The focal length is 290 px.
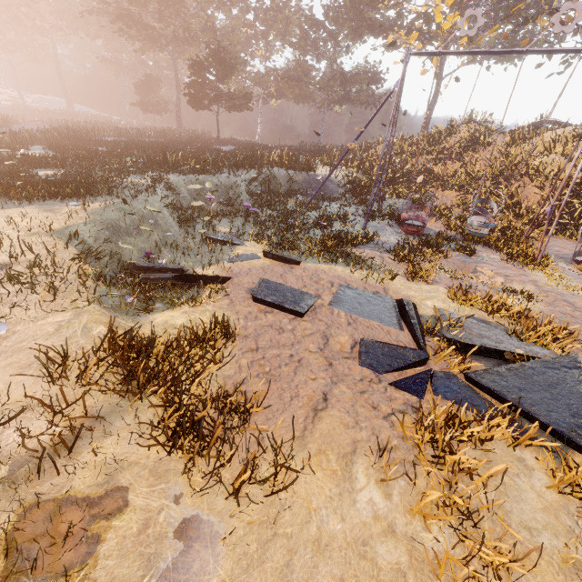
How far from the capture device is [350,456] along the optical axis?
3344 mm

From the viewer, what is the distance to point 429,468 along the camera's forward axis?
308cm

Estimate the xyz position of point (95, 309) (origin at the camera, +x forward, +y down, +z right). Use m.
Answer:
(5.25, 0.34, -3.54)

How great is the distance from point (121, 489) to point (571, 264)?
15435 millimetres

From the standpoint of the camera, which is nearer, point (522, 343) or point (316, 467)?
point (316, 467)

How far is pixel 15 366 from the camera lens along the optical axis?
4168mm

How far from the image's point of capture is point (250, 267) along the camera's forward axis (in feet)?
27.0

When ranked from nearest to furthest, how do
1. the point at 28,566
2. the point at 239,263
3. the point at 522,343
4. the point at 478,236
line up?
1. the point at 28,566
2. the point at 522,343
3. the point at 239,263
4. the point at 478,236

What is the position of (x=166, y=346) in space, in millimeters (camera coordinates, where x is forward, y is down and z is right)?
(4703, 904, -2006)

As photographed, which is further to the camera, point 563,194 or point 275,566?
point 563,194

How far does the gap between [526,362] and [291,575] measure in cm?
478

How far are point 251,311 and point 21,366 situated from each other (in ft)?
12.3

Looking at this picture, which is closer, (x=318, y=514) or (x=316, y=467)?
(x=318, y=514)

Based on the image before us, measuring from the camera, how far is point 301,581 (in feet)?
7.89

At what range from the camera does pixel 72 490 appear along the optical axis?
9.39ft

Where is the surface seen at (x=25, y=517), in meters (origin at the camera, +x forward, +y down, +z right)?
(2.64, 2.06, -2.40)

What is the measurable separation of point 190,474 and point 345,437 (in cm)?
179

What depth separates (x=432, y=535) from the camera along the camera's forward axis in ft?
8.22

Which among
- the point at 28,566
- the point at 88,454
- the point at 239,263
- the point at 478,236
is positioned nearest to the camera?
the point at 28,566

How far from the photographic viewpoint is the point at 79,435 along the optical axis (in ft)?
9.98

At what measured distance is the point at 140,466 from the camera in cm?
311

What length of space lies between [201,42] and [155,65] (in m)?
22.6

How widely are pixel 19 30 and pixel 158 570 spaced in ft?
282
